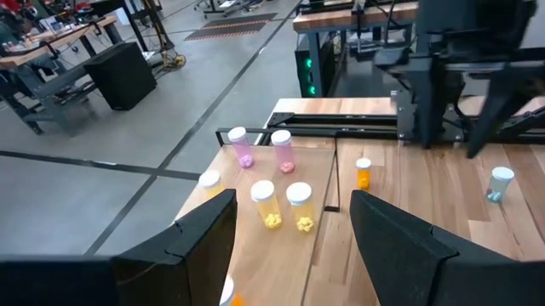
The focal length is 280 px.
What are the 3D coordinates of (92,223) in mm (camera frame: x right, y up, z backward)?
(-1190, -446, -1787)

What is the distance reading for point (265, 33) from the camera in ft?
12.79

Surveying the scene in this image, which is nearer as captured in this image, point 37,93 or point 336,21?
point 336,21

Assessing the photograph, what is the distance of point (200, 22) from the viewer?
4.98 metres

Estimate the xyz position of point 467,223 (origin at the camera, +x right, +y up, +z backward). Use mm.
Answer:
(307, -110, -434)

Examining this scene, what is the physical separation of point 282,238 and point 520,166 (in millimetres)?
476

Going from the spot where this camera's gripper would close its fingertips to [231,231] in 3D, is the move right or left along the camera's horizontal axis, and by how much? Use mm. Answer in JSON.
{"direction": "left", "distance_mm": 25}

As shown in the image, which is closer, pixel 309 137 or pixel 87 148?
pixel 309 137

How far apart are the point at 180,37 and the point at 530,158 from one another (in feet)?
16.07

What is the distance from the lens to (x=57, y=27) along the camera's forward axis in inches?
112.91

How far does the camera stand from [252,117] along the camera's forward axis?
2352 millimetres

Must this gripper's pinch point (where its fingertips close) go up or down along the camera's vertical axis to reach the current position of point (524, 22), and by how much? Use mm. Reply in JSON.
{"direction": "up", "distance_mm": 133}

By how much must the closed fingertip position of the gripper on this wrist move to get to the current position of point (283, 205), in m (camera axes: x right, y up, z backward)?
(0.001, -0.045, -0.245)

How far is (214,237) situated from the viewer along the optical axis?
74mm

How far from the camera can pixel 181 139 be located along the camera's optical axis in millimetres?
2320

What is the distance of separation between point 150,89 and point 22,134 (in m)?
1.45

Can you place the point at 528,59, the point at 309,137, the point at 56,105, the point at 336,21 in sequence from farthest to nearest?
the point at 56,105
the point at 336,21
the point at 309,137
the point at 528,59

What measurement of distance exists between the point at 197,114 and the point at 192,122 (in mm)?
138

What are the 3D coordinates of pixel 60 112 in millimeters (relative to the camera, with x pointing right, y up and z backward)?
(-2160, 430, -2751)

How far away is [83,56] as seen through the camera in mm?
3228

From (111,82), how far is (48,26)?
92.5 centimetres

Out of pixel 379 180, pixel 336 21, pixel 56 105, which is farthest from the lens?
pixel 56 105

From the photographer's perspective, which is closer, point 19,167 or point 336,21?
point 336,21

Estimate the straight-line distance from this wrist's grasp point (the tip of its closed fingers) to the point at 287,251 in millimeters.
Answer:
212

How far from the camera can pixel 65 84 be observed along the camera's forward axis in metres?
2.75

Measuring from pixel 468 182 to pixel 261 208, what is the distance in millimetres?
406

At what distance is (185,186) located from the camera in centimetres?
187.5
